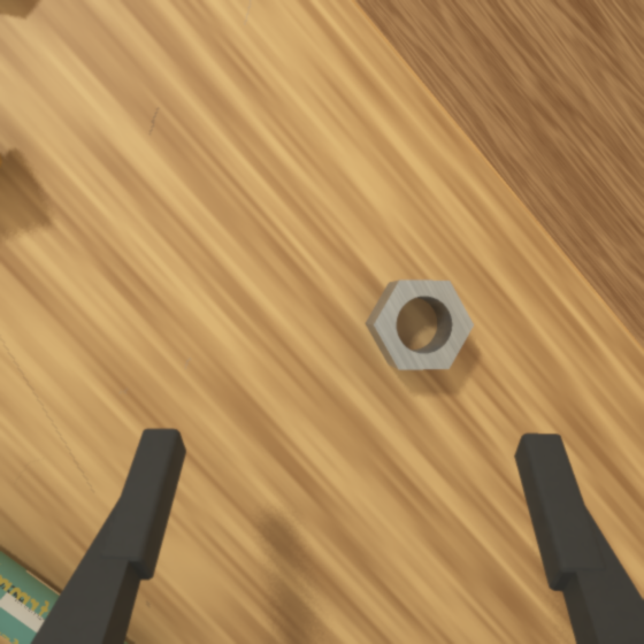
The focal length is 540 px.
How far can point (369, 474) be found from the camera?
6.62 inches

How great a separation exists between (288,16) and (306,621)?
0.185m

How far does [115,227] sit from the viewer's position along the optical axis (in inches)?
6.22

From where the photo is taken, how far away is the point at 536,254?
172mm

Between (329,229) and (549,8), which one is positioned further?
(549,8)

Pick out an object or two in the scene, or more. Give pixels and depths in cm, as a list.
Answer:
- marker (22, 602): 14.5 cm
- nut (444, 336): 16.0 cm

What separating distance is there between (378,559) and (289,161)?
126 millimetres

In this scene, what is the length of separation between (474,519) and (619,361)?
0.070 meters

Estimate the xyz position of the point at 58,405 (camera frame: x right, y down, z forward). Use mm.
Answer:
(-77, 24, 157)

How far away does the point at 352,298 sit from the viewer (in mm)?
166

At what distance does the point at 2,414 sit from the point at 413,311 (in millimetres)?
125

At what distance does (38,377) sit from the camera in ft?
0.514

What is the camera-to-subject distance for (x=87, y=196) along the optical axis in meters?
0.157

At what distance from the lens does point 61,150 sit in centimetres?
15.6

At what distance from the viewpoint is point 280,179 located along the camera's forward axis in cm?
16.3

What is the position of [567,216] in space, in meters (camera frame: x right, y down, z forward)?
(0.366, -0.157, 0.803)

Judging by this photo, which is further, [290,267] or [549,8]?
[549,8]
